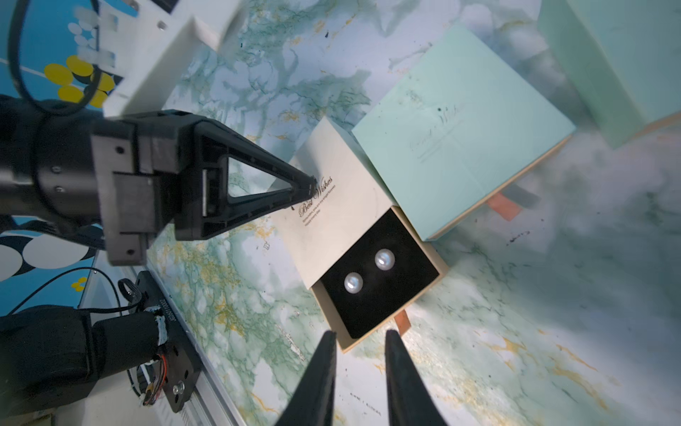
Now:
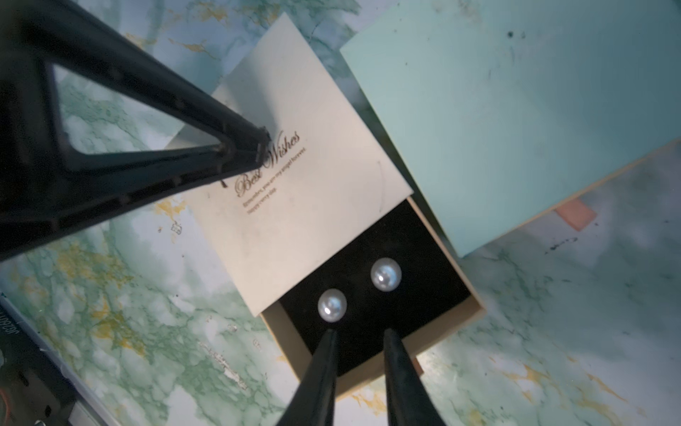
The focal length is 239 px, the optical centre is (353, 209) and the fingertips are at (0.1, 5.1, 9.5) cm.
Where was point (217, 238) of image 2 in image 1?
[288, 241]
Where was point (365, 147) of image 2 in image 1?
[366, 180]
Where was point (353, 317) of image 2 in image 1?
[367, 290]
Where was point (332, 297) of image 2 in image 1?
[352, 277]
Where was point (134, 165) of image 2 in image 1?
[253, 200]
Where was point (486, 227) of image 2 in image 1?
[438, 220]
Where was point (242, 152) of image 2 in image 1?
[302, 190]
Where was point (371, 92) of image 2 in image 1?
[369, 150]
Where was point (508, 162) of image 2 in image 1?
[445, 179]
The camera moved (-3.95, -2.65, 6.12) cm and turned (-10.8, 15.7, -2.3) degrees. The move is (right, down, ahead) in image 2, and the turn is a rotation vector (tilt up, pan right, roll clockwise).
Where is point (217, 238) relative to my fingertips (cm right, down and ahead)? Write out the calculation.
In image 1: (288, 241)
Lens distortion: small
With the camera's turn undone = (288, 241) rotated by (10.8, -15.7, 2.3) degrees = (210, 192)
Shift in y = 192 - 238 = -46 px
Pixels from centre = 192 - 209 = -17 px
Depth = (focal length * move down - pixels from centre * move ahead) / shift = (239 * (-2.65) - (-17) * 6.12) / (-46) = (-633.35 - (-104.04)) / (-46) = -529.31 / (-46) = 11.5 cm
Right of the camera = (x - centre x) * depth / focal length = (217 - 353) * 11.5 / 239 = -6.5 cm
Down from the camera = (y - centre y) * depth / focal length = (238 - 209) * 11.5 / 239 = 1.4 cm
Offset = (right, down, depth) - fingertips = (-6.5, 1.4, 11.5) - (0.1, 5.1, 9.5) = (-6.6, -3.7, 2.0) cm
Between the fingers? no
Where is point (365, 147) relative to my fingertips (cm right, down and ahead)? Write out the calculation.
In image 1: (366, 180)
Lens distortion: small
With the camera's turn undone = (366, 180) rotated by (10.8, -15.7, 2.3) degrees = (301, 130)
Shift in x = 301 - 365 = -64 px
Pixels from centre = 301 - 353 = -52 px
Depth = (focal length * move right - pixels from centre * move ahead) / shift = (239 * (-3.95) - (-52) * 6.12) / (-64) = (-944.05 - (-318.24)) / (-64) = -625.81 / (-64) = 9.8 cm
Right of the camera = (x - centre x) * depth / focal length = (365 - 353) * 9.8 / 239 = 0.5 cm
Down from the camera = (y - centre y) * depth / focal length = (147 - 209) * 9.8 / 239 = -2.5 cm
Offset = (right, down, depth) - fingertips = (0.5, -2.5, 9.8) - (0.1, 5.1, 9.5) = (0.4, -7.6, 0.3) cm
Between the fingers? no
